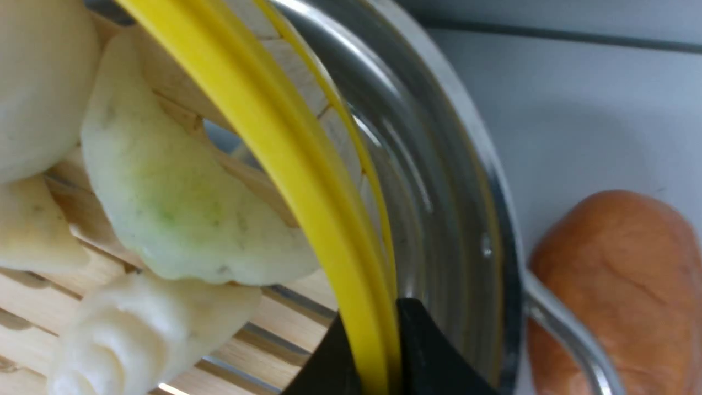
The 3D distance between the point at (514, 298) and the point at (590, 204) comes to 5.5 centimeters.
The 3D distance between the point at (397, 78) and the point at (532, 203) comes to 9.8 centimeters.
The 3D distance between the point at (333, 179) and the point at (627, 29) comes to 20.5 centimeters.
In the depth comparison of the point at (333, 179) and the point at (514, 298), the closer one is the point at (333, 179).
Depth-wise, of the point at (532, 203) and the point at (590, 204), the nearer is the point at (590, 204).
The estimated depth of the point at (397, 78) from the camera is 16.9 centimeters.
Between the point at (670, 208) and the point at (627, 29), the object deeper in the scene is the point at (627, 29).
